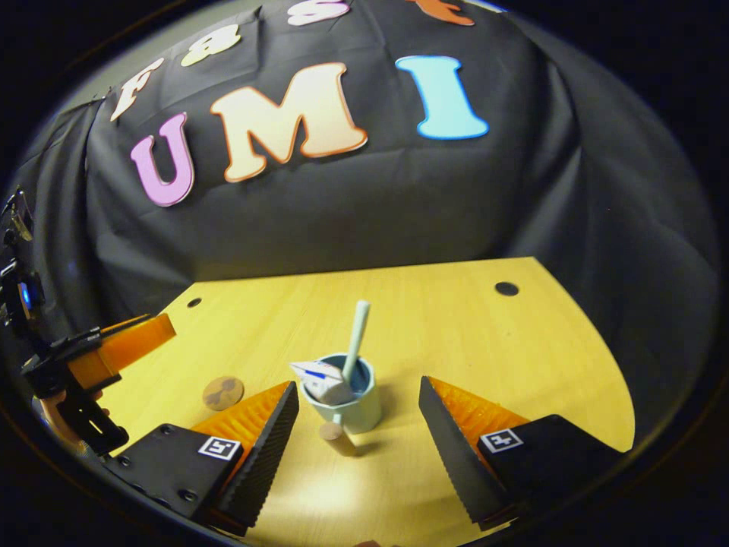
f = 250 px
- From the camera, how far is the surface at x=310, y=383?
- Its depth is about 0.168 meters.
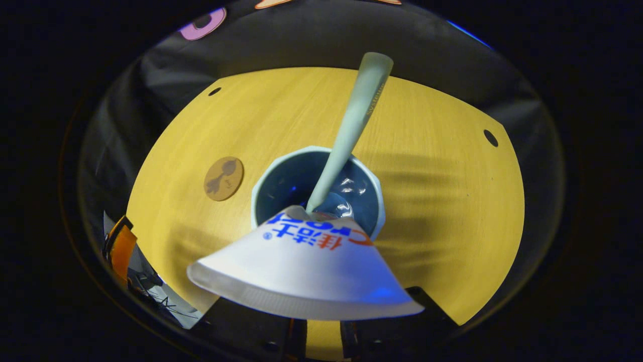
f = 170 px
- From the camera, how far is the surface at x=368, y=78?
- Its depth is about 0.048 meters.
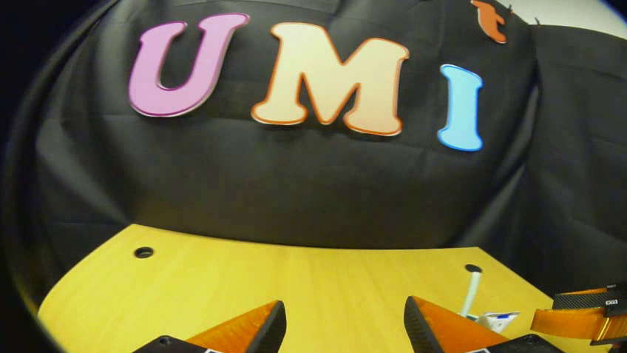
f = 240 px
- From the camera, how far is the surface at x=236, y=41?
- Its depth is about 0.473 meters.
